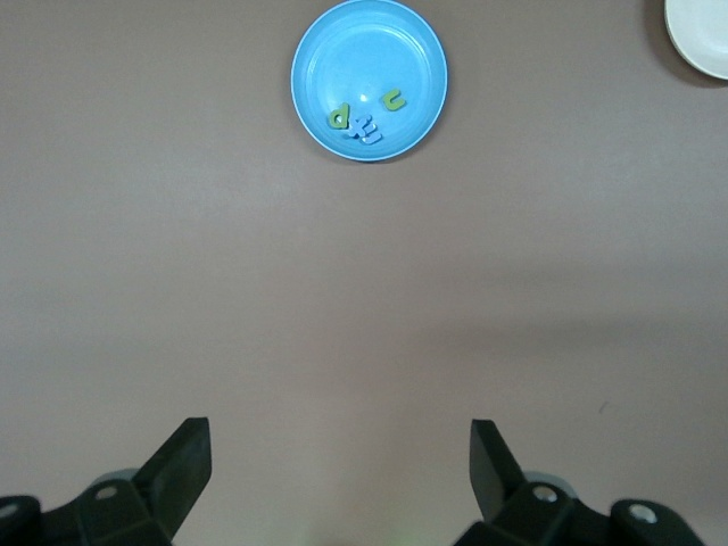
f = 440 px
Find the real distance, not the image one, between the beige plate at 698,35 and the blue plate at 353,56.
433 millimeters

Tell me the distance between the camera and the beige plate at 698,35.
547 millimeters

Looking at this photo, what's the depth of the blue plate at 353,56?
574 millimeters

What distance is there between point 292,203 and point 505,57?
339 millimeters

